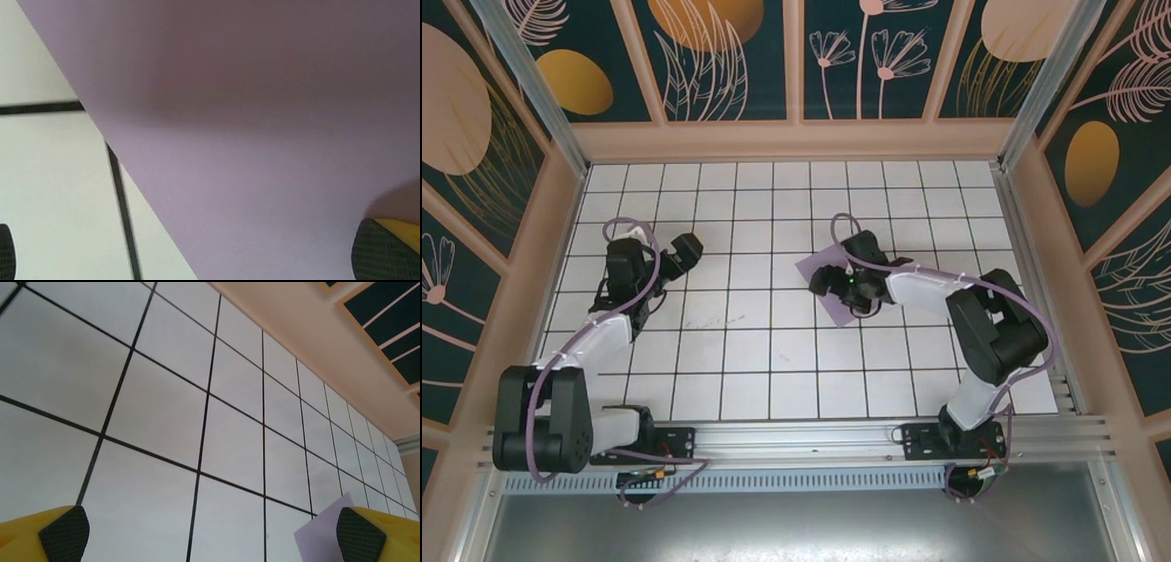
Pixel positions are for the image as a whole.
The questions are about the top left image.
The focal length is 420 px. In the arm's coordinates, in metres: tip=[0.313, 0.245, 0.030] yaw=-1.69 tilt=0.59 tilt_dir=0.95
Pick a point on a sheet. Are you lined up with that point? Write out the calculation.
Sheet: at (291, 44)
Going straight down, the gripper lands at: (222, 206)
Offset right in the picture: about 0.018 m
Offset up in the picture: about 0.043 m
Picture right, in the arm's axes = (cos(yaw), sin(yaw)) = (cos(-1.69), sin(-1.69)) = (-0.119, -0.993)
Picture up, in the arm's axes = (-sin(yaw), cos(yaw)) = (0.993, -0.119)
Move = offset right * picture right + offset up * picture up = 0.018 * (-0.119, -0.993) + 0.043 * (0.993, -0.119) = (0.041, -0.023) m
Goal = tip + move = (0.313, 0.245) + (0.041, -0.023) = (0.354, 0.222) m
Distance to move = sqrt(0.041^2 + (-0.023)^2) = 0.047 m
Lined up (within 0.02 m)? 0.047 >= 0.02, so no
